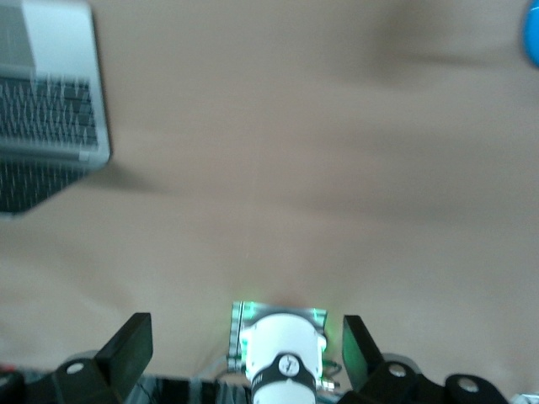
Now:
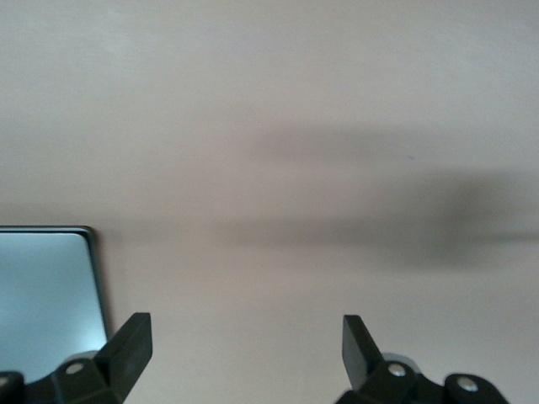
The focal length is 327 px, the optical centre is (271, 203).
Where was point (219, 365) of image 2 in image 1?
[190, 154]
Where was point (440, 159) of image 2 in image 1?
out of view
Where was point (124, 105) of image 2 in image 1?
out of view
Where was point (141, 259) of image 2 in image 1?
[131, 44]
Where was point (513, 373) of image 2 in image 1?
[430, 195]
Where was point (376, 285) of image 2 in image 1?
[318, 91]
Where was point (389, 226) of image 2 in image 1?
[330, 34]
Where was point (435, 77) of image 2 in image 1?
out of view
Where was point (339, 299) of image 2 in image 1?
[288, 101]
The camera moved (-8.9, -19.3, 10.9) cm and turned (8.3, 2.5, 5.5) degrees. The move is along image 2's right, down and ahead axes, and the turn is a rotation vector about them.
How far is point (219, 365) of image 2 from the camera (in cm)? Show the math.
In image 1: (190, 154)
Lens distortion: small
Without the rotation = (190, 154) rotated by (-8.3, -2.5, -5.5) degrees = (173, 210)
Shift in y = 210 − 365 = -155 px
Pixels from centre = 210 − 203 = 7 px
Depth = (focal length × move down − pixels from centre × move ahead) / shift = (327 × (-19.3) − 7 × 10.9) / (-155) = (-6311.1 − 76.3) / (-155) = -6387.4 / (-155) = 41.2 cm
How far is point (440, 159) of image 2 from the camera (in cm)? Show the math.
In image 1: out of view, so can't triangulate
Depth by eye ≈ 33.4 cm
